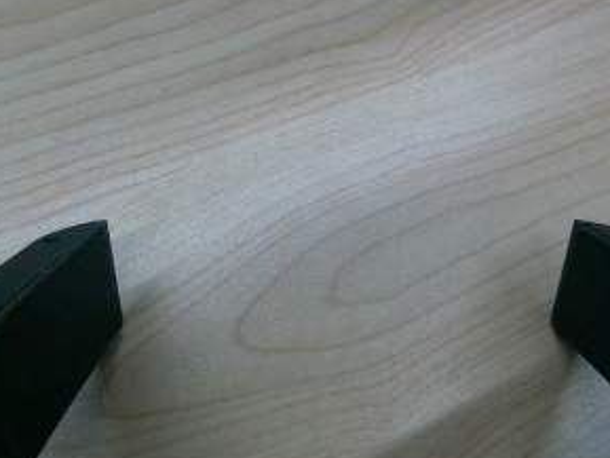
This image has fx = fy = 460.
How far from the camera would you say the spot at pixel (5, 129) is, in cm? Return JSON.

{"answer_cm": 8.9}

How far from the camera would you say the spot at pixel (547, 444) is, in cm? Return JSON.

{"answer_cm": 6.6}

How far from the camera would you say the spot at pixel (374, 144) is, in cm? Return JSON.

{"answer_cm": 8.9}

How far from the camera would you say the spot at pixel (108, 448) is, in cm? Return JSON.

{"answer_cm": 6.5}

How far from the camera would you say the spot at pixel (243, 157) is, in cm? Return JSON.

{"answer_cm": 8.7}

